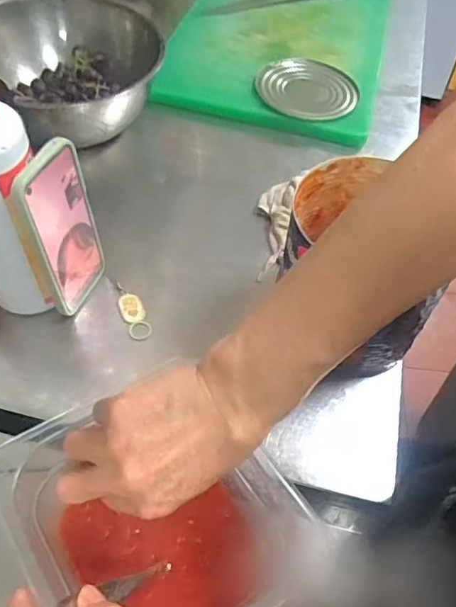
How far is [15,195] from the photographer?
42.9 cm

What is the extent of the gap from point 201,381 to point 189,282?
323 mm

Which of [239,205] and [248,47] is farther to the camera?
[248,47]

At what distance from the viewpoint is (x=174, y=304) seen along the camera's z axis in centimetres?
57.6

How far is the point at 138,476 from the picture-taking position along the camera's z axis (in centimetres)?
27.2

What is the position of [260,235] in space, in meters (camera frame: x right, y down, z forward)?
(0.040, -0.080, 0.635)

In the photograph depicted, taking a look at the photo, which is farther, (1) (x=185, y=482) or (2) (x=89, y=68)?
(2) (x=89, y=68)

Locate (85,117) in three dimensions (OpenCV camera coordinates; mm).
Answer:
(-164, -213, 632)

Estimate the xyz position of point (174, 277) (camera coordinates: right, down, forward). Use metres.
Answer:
(-0.060, -0.028, 0.605)

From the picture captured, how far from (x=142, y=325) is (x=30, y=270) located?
0.119 meters

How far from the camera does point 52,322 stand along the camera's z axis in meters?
0.550

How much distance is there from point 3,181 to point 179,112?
40.7 cm

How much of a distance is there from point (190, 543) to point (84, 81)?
639 mm

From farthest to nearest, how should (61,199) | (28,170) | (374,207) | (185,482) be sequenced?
1. (61,199)
2. (28,170)
3. (185,482)
4. (374,207)

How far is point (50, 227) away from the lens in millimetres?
471

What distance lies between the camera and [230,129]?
2.474 ft

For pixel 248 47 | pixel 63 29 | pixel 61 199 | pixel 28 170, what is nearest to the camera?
pixel 28 170

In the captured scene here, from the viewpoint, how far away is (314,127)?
0.753 metres

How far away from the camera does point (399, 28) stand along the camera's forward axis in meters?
0.962

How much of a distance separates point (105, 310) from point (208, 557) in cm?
28.8

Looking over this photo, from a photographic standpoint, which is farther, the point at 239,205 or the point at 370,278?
the point at 239,205

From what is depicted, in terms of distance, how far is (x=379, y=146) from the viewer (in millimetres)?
791

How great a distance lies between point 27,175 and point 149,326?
7.41 inches
